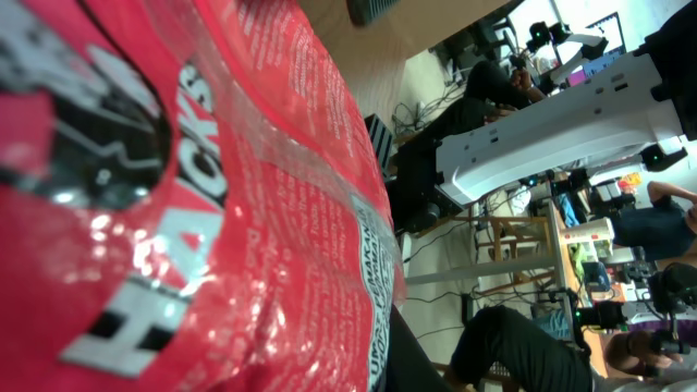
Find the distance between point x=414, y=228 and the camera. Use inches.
about 15.8in
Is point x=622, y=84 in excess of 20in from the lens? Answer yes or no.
no
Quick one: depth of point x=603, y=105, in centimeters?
about 28.1cm
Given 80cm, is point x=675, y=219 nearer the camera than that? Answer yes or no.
no
